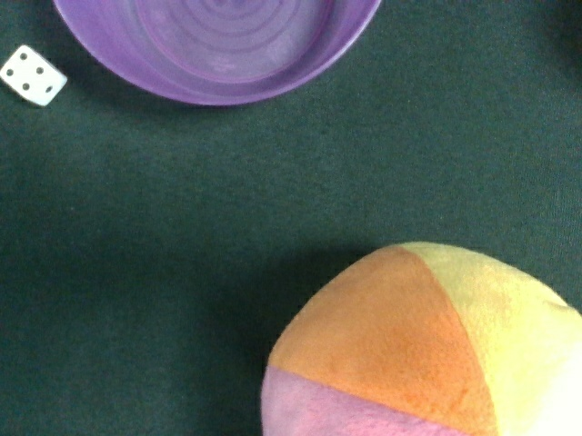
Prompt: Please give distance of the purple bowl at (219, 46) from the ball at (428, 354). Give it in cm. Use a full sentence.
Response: The Euclidean distance from the purple bowl at (219, 46) to the ball at (428, 354) measures 15.0 centimetres.

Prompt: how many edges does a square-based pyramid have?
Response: It has 8 edges, four around the base and four up to the apex.

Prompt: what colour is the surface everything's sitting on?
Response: It's a dark green, close to teal.

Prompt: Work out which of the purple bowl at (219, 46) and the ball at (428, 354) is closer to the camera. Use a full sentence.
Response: Of the purple bowl at (219, 46) and the ball at (428, 354), the one in front from the camera's view is the ball.

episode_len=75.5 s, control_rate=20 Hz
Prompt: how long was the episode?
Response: 75.5 s

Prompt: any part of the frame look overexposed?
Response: Yes, the bottom right corner is blown out to near white.

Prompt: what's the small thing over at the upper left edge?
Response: It's a die with dark pips.

